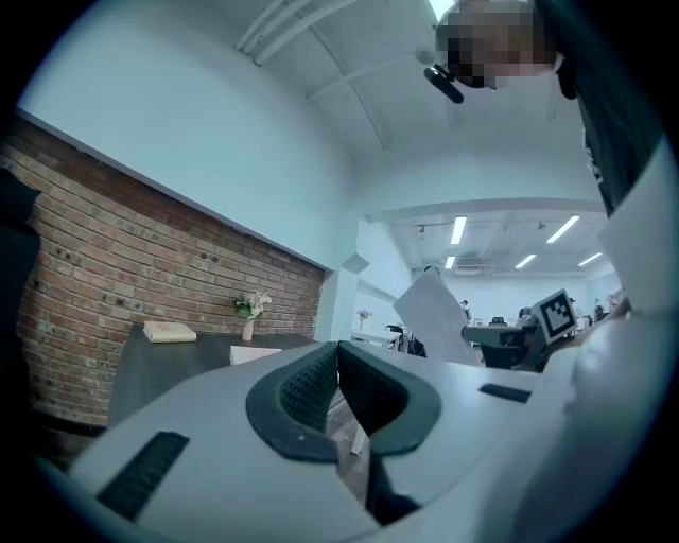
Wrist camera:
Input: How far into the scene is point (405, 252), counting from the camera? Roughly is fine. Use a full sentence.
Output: The scene depth at point (405, 252) is 15 feet.
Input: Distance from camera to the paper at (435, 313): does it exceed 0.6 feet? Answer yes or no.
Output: yes
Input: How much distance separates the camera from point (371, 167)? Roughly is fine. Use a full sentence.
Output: The distance from the camera to point (371, 167) is 6 feet.
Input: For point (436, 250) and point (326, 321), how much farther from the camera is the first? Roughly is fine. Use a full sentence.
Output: With point (326, 321) set to zero depth, point (436, 250) sits at 9 feet.
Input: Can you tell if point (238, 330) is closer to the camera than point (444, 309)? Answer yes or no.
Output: no
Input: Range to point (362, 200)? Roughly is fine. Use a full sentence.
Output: The estimated depth of point (362, 200) from the camera is 6 feet.
